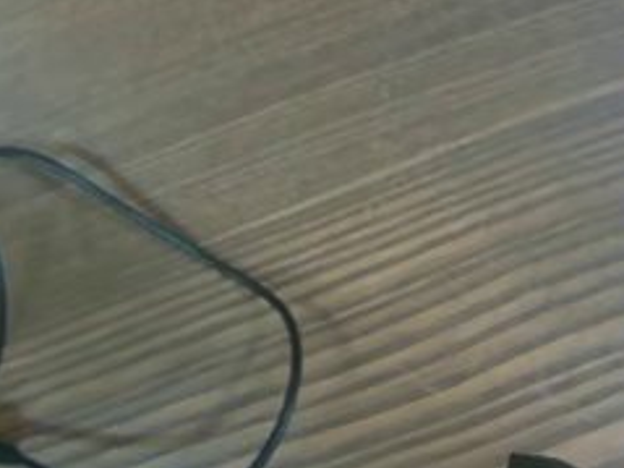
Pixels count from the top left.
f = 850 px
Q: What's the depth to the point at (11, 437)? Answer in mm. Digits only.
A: 302
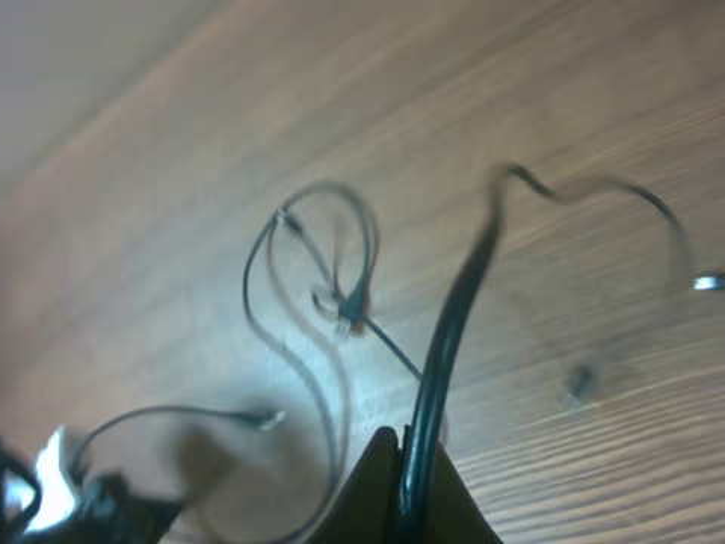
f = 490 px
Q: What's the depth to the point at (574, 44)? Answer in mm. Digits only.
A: 347
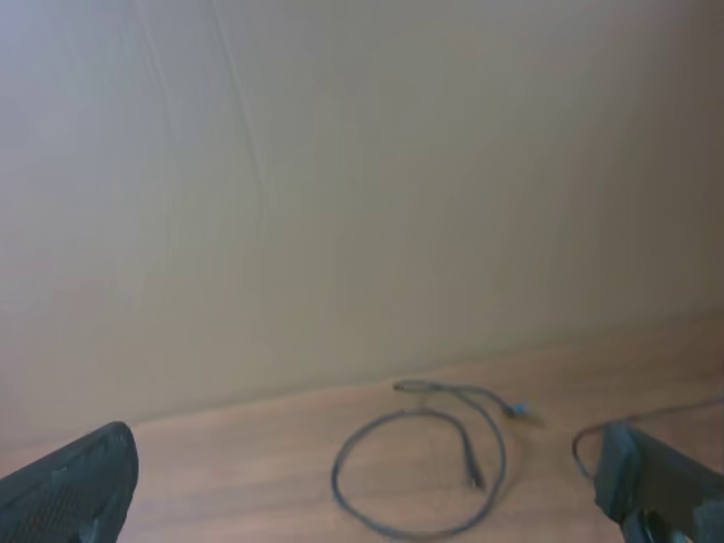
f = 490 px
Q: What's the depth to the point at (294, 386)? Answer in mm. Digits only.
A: 717
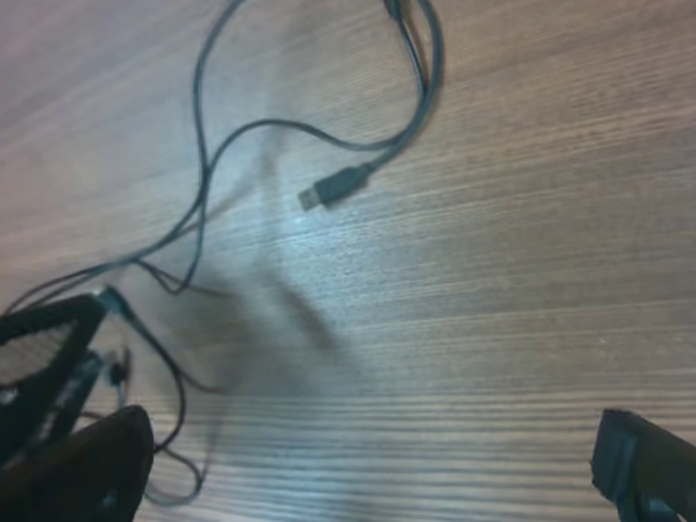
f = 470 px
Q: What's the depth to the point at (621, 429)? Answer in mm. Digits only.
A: 86
